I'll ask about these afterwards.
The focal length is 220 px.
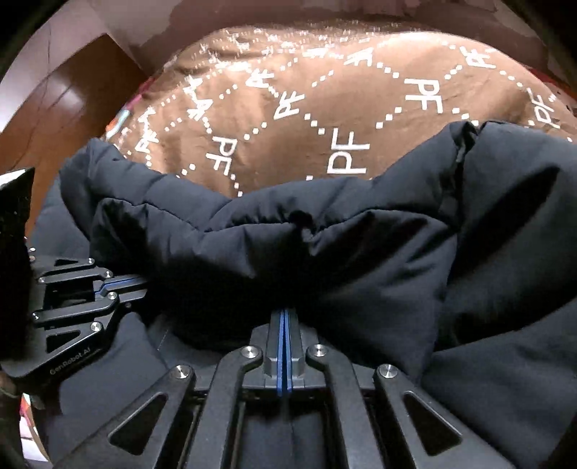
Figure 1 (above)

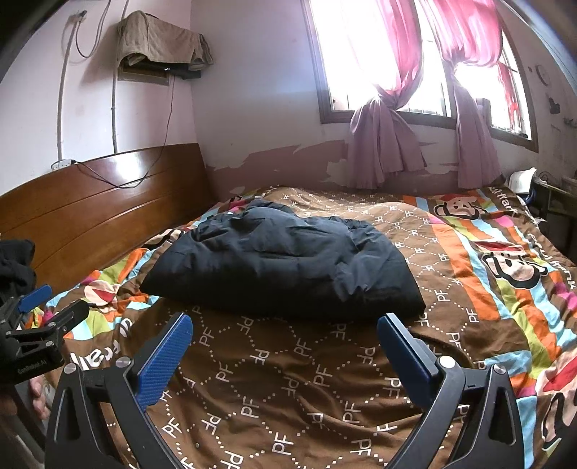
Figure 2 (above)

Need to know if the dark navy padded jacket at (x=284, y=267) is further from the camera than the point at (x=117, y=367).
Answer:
Yes.
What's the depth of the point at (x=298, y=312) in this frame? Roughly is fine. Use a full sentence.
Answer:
The depth of the point at (x=298, y=312) is 34 cm.
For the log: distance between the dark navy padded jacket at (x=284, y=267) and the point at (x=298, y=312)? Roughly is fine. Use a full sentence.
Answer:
The distance separating the dark navy padded jacket at (x=284, y=267) and the point at (x=298, y=312) is roughly 8 cm.
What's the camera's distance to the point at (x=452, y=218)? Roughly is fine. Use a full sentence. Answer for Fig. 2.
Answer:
Along the camera's viewing axis, the point at (x=452, y=218) is 82 cm out.
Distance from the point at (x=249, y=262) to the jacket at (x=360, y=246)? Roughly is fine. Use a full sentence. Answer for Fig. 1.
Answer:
The estimated distance from the point at (x=249, y=262) to the jacket at (x=360, y=246) is 5 cm.
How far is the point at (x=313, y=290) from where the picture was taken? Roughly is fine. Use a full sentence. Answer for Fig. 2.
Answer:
In camera coordinates, the point at (x=313, y=290) has a depth of 33 cm.
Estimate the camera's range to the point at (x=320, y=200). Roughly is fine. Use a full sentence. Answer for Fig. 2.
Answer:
The point at (x=320, y=200) appears at a camera distance of 107 cm.
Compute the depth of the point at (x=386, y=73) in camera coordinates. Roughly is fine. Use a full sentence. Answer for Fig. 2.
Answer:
Looking through the camera, the point at (x=386, y=73) is about 89 cm away.
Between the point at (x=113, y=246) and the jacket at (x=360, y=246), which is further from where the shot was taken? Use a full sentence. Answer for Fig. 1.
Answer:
In terms of distance to the camera, between the jacket at (x=360, y=246) and the point at (x=113, y=246) the larger belongs to the point at (x=113, y=246).
